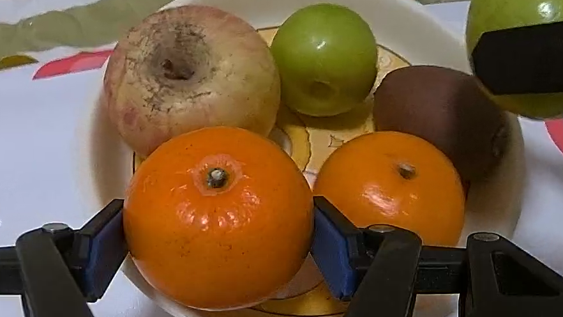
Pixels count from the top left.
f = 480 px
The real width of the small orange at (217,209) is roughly 5.3 cm.
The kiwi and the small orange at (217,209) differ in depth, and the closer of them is the small orange.
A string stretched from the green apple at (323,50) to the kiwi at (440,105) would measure 5.7 cm.
